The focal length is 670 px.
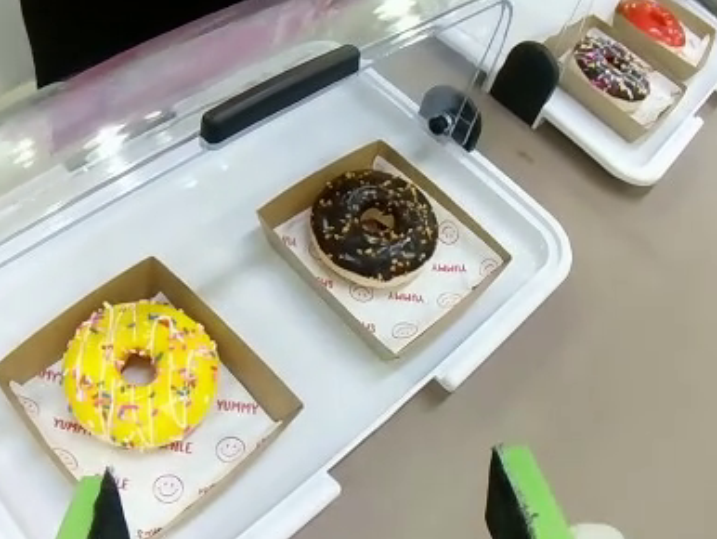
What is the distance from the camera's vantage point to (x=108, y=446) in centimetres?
37.6

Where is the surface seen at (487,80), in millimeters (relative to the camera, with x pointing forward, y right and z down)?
(629, 128, -182)

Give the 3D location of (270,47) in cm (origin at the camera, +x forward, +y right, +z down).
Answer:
(33.4, -4.4, -11.5)

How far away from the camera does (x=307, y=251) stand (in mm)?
482

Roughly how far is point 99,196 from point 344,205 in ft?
0.779

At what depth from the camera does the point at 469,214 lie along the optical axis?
1.638 feet

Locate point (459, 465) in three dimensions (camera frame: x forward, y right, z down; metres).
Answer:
(0.431, 0.069, 0.129)

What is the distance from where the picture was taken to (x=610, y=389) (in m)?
0.489

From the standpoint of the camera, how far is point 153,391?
37.3 cm

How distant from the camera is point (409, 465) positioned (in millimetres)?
424

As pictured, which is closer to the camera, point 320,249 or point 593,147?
point 320,249

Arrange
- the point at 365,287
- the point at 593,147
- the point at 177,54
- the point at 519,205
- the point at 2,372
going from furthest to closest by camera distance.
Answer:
the point at 593,147 > the point at 519,205 > the point at 365,287 > the point at 2,372 > the point at 177,54

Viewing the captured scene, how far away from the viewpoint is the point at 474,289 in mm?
484

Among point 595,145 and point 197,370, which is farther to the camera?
point 595,145

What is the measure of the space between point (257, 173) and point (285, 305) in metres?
0.119

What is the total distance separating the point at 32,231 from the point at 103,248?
210 mm

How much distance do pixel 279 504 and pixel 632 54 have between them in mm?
611

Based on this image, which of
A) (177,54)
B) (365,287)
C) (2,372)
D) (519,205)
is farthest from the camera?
(519,205)

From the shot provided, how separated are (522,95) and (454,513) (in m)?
0.391

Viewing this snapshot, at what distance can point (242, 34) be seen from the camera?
342mm

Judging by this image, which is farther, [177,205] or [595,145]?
[595,145]

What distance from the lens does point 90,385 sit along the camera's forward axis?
365 millimetres

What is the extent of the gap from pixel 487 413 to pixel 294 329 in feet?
0.479
